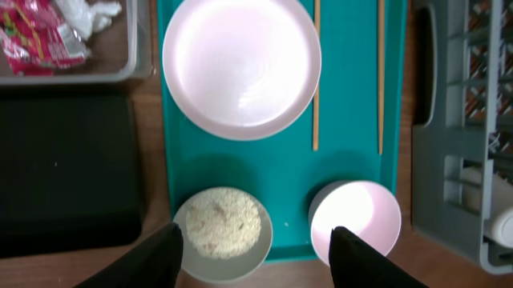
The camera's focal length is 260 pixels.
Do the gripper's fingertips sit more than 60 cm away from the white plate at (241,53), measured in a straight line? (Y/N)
N
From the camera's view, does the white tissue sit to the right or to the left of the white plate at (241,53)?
left
